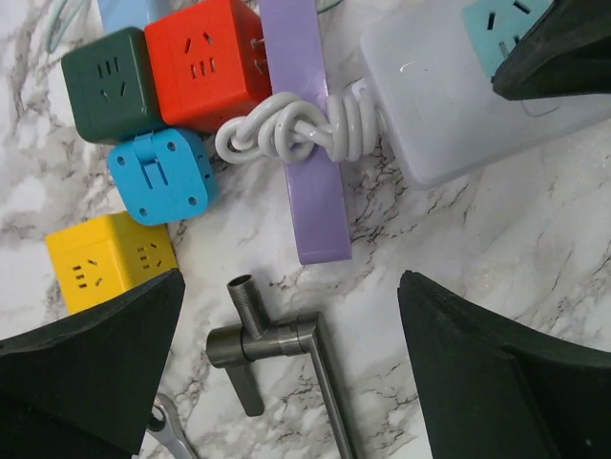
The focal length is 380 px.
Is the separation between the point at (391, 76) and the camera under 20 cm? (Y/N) Y
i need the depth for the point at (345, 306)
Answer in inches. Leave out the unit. 10.5
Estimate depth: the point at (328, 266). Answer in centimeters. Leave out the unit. 26.6
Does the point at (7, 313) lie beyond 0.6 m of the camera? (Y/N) N
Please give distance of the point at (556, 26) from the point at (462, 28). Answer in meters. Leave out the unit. 0.086
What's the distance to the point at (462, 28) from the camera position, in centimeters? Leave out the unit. 16.1
